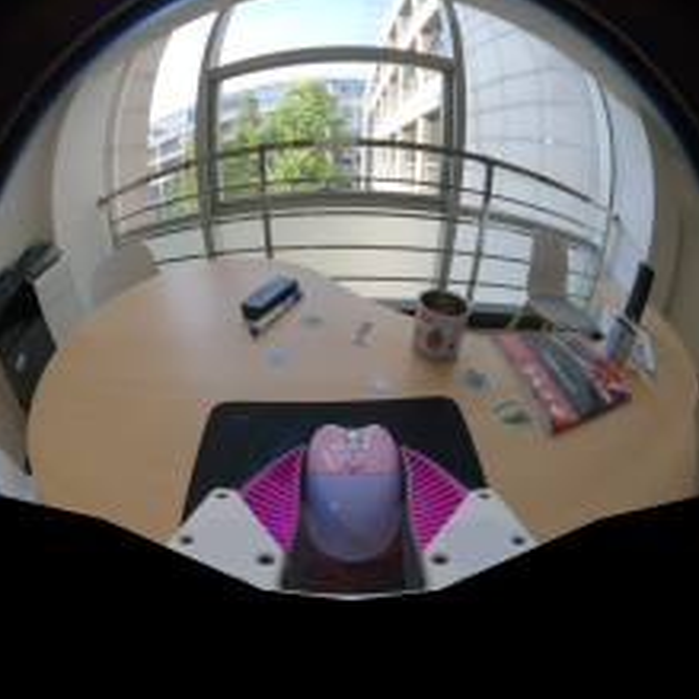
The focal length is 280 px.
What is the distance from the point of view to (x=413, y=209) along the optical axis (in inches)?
58.49

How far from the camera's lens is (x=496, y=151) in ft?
3.88

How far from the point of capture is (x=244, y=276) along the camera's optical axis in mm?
617

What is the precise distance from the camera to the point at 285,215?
4.700ft

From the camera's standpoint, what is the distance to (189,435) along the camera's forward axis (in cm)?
27.1

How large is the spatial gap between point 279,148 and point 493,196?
4.078 feet

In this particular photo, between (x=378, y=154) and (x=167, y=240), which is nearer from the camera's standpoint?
(x=378, y=154)

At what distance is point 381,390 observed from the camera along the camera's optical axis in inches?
13.25

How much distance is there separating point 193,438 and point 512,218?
1.95 metres

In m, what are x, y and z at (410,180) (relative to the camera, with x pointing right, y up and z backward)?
(0.346, 0.969, -1.362)

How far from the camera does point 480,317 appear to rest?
1.79m

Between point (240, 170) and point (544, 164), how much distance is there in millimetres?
1958

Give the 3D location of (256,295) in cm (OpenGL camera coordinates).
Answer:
(-16.2, 9.5, -46.4)

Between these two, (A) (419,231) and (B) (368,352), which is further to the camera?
(A) (419,231)

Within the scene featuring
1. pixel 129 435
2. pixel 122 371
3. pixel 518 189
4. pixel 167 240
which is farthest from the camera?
pixel 167 240

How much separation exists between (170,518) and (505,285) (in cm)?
205.5

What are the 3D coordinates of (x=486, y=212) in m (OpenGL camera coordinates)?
(0.827, 0.827, -1.387)

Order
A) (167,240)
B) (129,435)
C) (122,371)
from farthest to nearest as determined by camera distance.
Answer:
1. (167,240)
2. (122,371)
3. (129,435)

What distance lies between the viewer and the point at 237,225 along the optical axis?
58.71 inches

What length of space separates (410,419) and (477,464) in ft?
0.30

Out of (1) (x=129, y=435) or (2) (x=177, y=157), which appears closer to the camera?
(1) (x=129, y=435)

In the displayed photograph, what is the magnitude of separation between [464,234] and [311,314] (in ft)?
4.86

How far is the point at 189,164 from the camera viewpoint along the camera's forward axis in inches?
45.42
